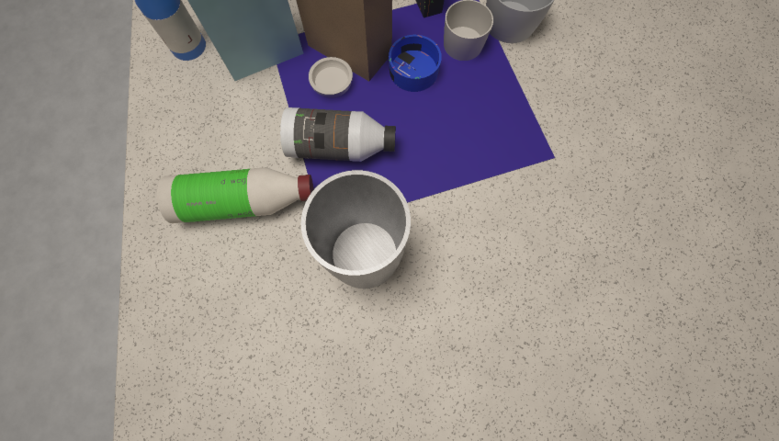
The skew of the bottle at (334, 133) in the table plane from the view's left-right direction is 4 deg.
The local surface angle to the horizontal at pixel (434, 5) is 90 deg.
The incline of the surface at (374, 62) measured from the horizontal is 90 deg.
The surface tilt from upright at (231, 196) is 63 deg.
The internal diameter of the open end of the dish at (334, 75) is 2 inches.
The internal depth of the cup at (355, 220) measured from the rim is 5 inches.
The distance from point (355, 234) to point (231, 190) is 6 inches.
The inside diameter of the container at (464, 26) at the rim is 2 inches.
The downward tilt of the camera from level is 73 deg.
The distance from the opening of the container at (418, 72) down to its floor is 1 inch.
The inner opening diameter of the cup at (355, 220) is 3 inches.
